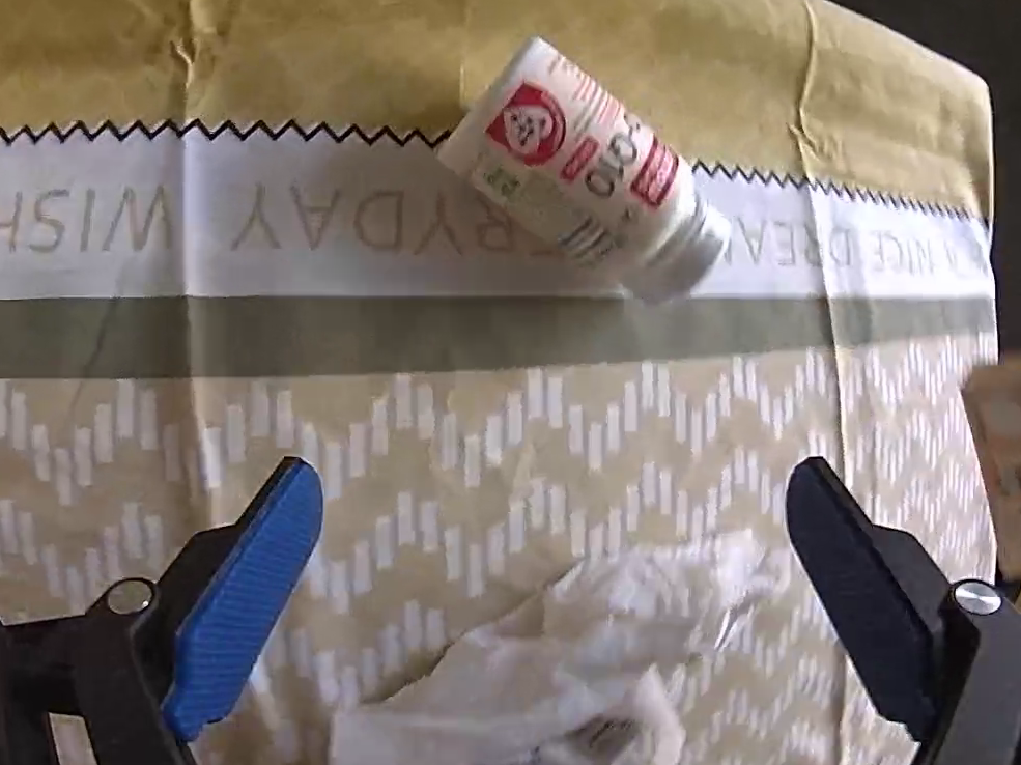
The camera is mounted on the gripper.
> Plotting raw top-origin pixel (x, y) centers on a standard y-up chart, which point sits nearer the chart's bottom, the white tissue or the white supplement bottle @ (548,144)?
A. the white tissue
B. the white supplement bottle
B.
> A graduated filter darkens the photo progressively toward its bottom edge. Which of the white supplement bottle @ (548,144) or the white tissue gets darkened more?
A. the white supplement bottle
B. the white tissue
B.
